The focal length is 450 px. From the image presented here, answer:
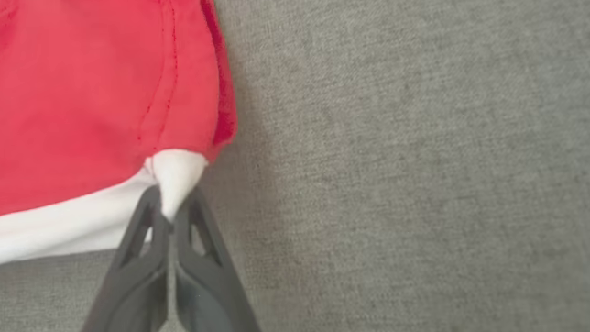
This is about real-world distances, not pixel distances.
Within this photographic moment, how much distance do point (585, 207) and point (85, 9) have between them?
0.658 feet

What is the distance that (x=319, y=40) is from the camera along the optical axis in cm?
16.6

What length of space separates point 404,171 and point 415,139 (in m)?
0.01

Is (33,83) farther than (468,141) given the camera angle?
Yes

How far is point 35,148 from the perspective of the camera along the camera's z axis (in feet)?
0.56

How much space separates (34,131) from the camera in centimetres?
17.6

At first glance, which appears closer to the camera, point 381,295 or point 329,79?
point 381,295

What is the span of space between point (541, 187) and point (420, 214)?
0.096 ft

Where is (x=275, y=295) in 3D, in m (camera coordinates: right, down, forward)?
(-0.006, 0.039, 0.138)

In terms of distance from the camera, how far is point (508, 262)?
0.13 meters

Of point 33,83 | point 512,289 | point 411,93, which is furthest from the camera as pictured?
point 33,83

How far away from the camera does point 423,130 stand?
14.5 centimetres

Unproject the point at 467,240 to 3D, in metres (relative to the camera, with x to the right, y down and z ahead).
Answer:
(0.044, 0.020, 0.132)

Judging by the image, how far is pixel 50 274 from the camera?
156mm

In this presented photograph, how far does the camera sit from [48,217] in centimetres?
14.0

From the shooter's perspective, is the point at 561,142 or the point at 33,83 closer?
the point at 561,142

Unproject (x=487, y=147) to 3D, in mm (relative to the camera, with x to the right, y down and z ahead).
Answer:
(52, -5, 139)

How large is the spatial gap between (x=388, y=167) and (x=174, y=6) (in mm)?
109

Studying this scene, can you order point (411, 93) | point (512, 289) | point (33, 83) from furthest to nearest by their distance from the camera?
point (33, 83) → point (411, 93) → point (512, 289)

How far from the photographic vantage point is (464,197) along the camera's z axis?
136 mm

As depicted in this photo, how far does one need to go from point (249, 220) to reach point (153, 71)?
2.74 inches

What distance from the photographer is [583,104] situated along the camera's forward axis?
0.14m

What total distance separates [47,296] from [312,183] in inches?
4.21
